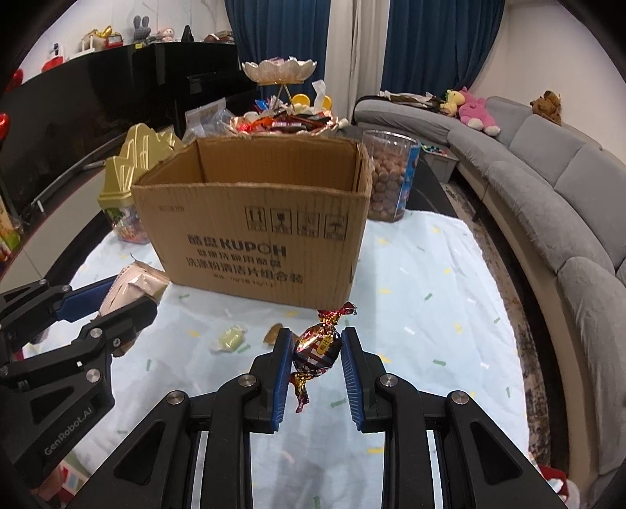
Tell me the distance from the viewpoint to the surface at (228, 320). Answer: The camera is separated from the surface at (228, 320) by 25.9 cm.
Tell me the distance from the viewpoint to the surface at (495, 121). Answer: The camera is separated from the surface at (495, 121) by 141.4 cm.
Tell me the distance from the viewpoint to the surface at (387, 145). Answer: The camera is separated from the surface at (387, 145) by 31.3 cm.
